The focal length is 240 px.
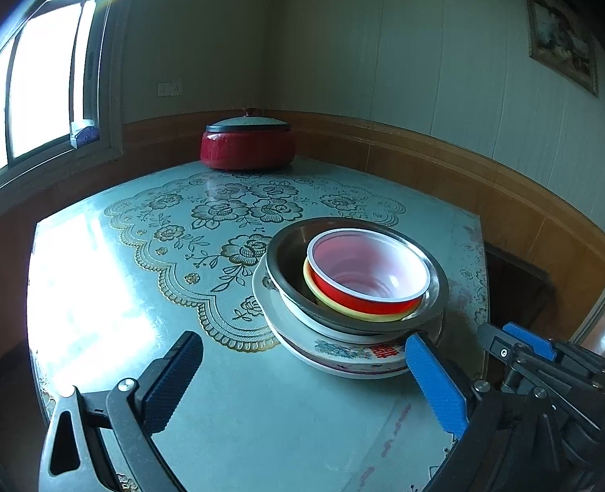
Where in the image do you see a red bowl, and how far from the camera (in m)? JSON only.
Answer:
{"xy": [367, 304], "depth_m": 0.175}

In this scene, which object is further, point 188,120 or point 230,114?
point 230,114

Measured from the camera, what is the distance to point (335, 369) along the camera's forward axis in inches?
6.50

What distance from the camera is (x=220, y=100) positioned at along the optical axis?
4.438 feet

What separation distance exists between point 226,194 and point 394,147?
3.745ft

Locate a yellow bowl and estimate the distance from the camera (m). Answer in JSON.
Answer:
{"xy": [317, 291], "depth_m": 0.194}

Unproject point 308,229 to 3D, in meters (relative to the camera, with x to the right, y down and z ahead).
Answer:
(0.007, -0.019, 0.281)

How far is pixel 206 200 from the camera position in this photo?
1.681 feet

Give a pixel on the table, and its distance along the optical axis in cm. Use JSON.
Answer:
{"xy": [120, 301], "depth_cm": 24.1}

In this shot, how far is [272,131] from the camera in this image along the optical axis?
0.676 meters

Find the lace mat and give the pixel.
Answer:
(211, 230)

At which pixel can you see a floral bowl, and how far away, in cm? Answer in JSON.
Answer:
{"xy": [345, 355], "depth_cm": 16.8}

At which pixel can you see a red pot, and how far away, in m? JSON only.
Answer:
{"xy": [247, 147], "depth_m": 0.658}

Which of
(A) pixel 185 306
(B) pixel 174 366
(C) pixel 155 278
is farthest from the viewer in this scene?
(C) pixel 155 278

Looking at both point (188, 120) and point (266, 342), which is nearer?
point (266, 342)

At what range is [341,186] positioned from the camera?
26.03 inches

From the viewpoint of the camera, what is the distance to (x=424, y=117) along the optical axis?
42.87 inches

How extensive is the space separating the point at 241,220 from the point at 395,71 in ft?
4.241

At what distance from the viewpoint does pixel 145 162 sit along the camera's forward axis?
1.117 metres

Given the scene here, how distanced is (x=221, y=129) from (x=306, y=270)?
61.8 cm

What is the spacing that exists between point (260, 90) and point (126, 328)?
1.898m

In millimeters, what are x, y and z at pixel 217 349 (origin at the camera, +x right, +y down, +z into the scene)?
(-84, 101, 212)

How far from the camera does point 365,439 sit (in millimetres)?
145
